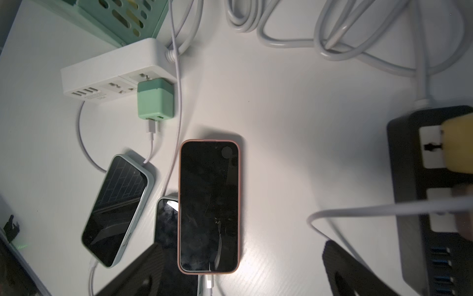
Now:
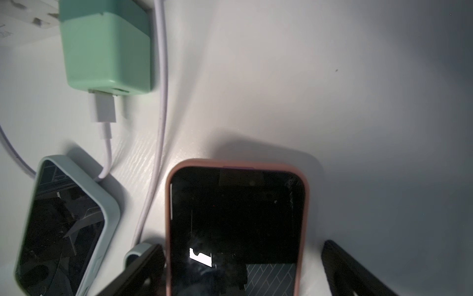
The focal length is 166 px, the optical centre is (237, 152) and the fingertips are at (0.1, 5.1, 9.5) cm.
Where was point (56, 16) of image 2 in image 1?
[131, 89]
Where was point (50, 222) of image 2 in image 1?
[113, 193]
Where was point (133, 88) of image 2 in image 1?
[166, 116]
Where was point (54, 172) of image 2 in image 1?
[118, 163]
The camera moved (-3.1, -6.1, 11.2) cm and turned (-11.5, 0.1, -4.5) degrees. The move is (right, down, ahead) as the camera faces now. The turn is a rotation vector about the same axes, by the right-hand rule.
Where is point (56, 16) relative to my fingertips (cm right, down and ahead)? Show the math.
In image 1: (131, 89)
Lens distortion: small
Corrected for the turn = (131, 89) rotated by (11.5, -0.1, 4.5) degrees = (126, 37)
Disparity in x = 126 - 56 = 70 px
Pixels from centre = 126 - 237 = -111 px
Depth = (focal length × move right - pixels from centre × move ahead) / disparity = (166 × (-3.1) - (-111) × 11.2) / 70 = (-514.6 - (-1243.2)) / 70 = 728.6 / 70 = 10.4 cm
Right of the camera ≈ -11.4 cm
Down from the camera ≈ -7.9 cm
From the fingertips = (right, down, depth) - fingertips = (-11.4, -7.9, 10.4) - (0.1, 5.1, 9.5) = (-11.5, -13.0, 0.9) cm
Between the fingers? no
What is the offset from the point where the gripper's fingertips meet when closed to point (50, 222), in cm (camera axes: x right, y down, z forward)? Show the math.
In image 1: (113, 193)
Lens distortion: small
Corrected for the turn = (113, 193) rotated by (11.5, -0.1, 4.5) degrees = (114, 149)
Disparity in y = 149 - 222 = -73 px
Pixels from centre = 149 - 152 = -3 px
Depth = (focal length × move down - pixels from centre × move ahead) / disparity = (166 × (-6.1) - (-3) × 11.2) / (-73) = (-1012.6 - (-33.6)) / (-73) = -979 / (-73) = 13.4 cm
Right of the camera ≈ -15.2 cm
Down from the camera ≈ 5.3 cm
From the fingertips = (right, down, depth) - fingertips = (-15.2, 5.3, 13.4) - (0.1, 5.1, 9.5) = (-15.3, 0.2, 3.9) cm
Between the fingers? no
